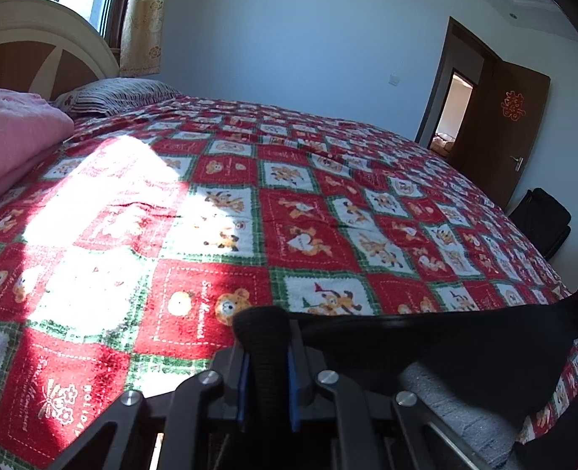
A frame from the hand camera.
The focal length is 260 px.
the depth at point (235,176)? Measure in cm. 35.9
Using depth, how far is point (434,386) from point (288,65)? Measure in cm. 218.0
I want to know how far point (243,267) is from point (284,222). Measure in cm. 9.2
